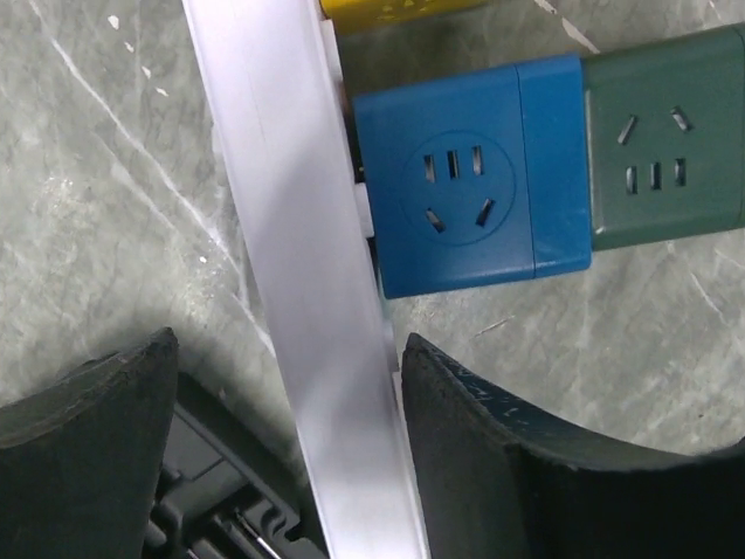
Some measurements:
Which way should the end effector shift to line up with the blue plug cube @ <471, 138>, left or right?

right

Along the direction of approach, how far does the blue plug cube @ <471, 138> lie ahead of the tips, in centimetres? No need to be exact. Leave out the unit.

3

